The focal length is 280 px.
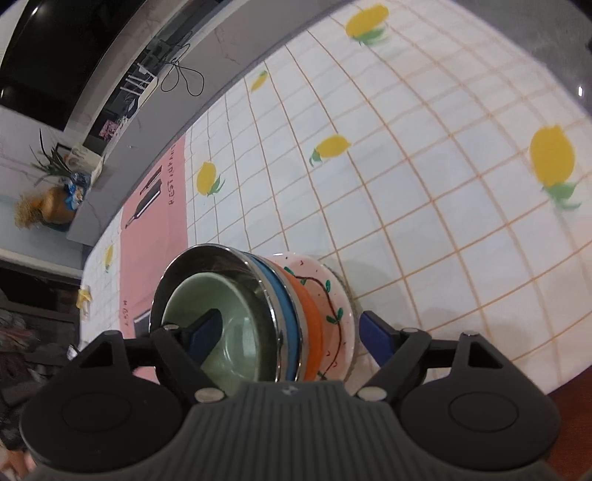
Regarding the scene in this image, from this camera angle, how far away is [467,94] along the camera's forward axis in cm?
20.3

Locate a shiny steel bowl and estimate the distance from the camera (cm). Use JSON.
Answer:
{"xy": [207, 259], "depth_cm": 17.0}

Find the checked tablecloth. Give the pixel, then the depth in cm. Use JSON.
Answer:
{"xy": [426, 185], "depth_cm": 21.7}

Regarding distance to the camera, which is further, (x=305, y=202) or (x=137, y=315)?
(x=137, y=315)

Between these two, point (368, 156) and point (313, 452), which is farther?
point (368, 156)

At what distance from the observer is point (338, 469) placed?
0.115ft

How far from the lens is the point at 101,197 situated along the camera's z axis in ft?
5.608

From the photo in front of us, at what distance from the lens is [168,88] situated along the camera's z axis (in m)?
1.202

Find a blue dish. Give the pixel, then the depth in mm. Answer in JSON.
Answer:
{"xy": [285, 307], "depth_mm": 145}

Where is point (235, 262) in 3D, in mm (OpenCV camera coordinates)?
(-33, 8, 161)

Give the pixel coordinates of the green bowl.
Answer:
(222, 326)

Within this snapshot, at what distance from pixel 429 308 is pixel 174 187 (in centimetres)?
45.6

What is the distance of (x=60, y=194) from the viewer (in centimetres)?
167.6

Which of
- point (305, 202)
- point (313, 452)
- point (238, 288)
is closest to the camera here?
point (313, 452)

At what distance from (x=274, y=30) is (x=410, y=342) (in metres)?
1.514

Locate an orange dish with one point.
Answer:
(311, 311)

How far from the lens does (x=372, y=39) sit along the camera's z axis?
28.7 centimetres

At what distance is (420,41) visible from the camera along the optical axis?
0.244 meters

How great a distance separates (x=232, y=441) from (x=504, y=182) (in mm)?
246

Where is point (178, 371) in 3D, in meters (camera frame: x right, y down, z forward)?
(-0.030, 0.033, 0.065)

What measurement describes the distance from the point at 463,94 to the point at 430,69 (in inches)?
2.21

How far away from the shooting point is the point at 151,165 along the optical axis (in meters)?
1.625
